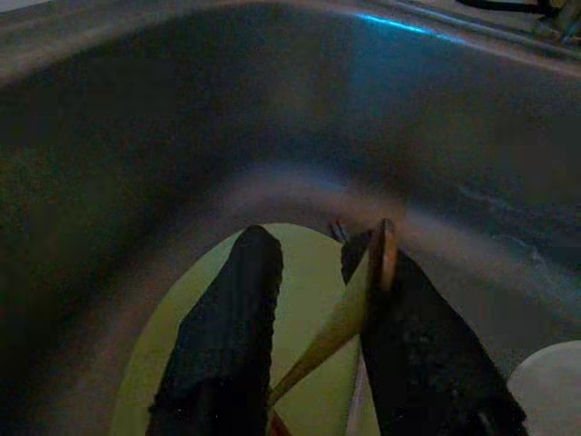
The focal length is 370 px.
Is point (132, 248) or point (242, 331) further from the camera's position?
point (132, 248)

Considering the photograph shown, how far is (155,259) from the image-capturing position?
0.253 metres

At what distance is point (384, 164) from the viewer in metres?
0.314

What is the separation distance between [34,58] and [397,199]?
27.6 centimetres

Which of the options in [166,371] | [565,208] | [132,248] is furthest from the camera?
[565,208]

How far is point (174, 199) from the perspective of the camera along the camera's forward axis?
0.260 meters

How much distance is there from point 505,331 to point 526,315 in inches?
1.06

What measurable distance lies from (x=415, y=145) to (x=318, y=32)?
4.57 inches

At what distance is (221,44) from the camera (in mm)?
238

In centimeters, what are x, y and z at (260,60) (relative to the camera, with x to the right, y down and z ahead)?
(-2.2, -11.2, 26.0)

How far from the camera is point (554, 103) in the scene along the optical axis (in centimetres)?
24.2

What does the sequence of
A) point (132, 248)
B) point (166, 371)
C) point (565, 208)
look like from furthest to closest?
point (565, 208) → point (132, 248) → point (166, 371)

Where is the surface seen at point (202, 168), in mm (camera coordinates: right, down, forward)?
(-67, -36, 275)

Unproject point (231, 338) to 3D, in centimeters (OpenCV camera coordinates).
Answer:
(-1.0, 2.1, 6.2)

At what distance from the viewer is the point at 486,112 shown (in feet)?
0.853

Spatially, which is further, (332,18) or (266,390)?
(332,18)

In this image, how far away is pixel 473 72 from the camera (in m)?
0.250

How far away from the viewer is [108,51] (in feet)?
0.581

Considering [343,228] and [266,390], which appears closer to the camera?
[266,390]

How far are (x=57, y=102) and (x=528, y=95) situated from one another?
28.1 cm

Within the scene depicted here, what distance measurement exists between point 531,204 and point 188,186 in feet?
0.885

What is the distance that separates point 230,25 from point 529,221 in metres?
0.277

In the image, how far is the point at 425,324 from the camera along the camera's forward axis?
6.3 centimetres
